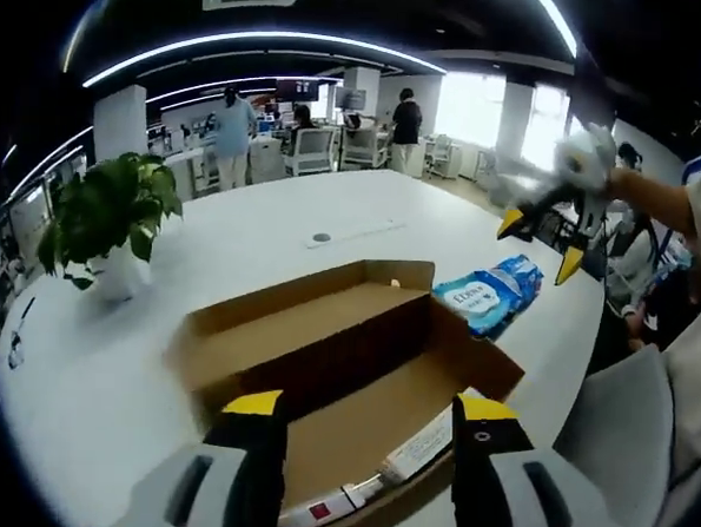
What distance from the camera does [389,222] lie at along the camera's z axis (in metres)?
0.677

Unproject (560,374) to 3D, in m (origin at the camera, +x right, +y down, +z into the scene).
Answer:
(0.340, 0.176, 0.266)

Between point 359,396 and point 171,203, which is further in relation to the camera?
point 171,203

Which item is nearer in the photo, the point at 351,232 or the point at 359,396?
the point at 359,396

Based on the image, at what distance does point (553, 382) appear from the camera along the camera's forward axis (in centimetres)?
25.7

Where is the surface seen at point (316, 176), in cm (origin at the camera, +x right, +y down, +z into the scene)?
(-15.8, -39.3, 106.7)

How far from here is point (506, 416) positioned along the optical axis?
0.071 meters

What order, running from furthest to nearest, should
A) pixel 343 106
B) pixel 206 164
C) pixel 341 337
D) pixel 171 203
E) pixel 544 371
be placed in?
1. pixel 343 106
2. pixel 206 164
3. pixel 171 203
4. pixel 544 371
5. pixel 341 337

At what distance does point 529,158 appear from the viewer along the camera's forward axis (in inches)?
124.97

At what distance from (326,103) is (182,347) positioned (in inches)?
246.23

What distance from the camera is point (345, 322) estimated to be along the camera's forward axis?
10.21 inches

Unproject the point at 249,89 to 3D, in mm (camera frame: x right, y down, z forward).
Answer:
(-2547, -4272, 4594)

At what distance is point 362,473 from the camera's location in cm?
18.3

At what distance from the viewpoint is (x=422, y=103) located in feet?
14.823

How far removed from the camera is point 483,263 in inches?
20.99

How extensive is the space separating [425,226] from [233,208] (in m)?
0.608

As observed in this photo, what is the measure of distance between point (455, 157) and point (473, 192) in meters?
0.914

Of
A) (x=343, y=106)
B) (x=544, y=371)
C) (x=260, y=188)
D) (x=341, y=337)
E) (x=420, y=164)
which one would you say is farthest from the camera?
(x=420, y=164)

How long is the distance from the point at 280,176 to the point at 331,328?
9.682 feet

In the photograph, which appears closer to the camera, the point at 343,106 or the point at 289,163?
the point at 289,163

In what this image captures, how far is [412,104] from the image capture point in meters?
2.829

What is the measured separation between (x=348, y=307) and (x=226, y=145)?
257.3cm

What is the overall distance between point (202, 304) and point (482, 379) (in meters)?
0.447
